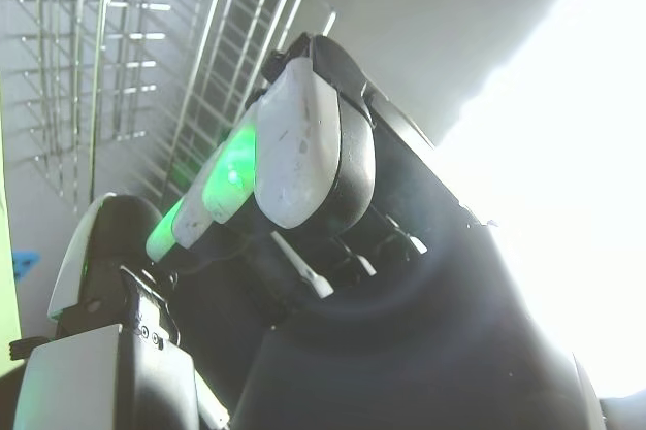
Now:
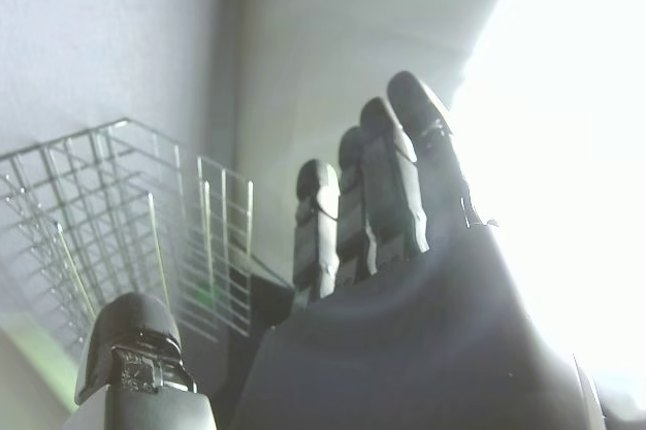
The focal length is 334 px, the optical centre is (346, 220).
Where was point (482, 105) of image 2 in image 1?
[551, 56]
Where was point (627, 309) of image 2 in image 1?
[587, 303]
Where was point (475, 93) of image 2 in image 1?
[550, 40]
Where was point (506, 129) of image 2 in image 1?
[563, 90]
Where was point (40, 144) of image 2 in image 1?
out of view
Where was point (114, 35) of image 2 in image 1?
out of view
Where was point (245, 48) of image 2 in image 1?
out of view
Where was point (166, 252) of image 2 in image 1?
[162, 99]
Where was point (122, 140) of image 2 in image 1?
out of view
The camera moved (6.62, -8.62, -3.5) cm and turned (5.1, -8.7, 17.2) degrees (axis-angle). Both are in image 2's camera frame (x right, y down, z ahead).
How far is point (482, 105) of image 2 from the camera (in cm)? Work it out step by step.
Same point in image 1: (551, 56)
Lens distortion: small
Without the rotation = (551, 56) rotated by (-5.1, 8.7, -17.2) degrees = (556, 15)
Parallax in y = 15 - 105 = -90 px
Pixels from centre = 15 - 220 = -205 px
Depth = (focal length · move down - pixels from centre · move ahead) / parallax = (334 · (-8.62) - (-205) · (-3.5)) / (-90) = (-2879.08 - 717.5) / (-90) = -3596.58 / (-90) = 40.0 cm
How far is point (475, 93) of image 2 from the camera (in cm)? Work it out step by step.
Same point in image 1: (550, 40)
Lens distortion: small
Without the rotation = (550, 40) rotated by (-5.1, 8.7, -17.2) degrees = (549, 0)
Parallax in y = 0 - 93 = -93 px
Pixels from centre = 0 - 220 = -220 px
Depth = (focal length · move down - pixels from centre · move ahead) / parallax = (334 · (-8.62) - (-220) · (-3.5)) / (-93) = (-2879.08 - 770) / (-93) = -3649.08 / (-93) = 39.2 cm
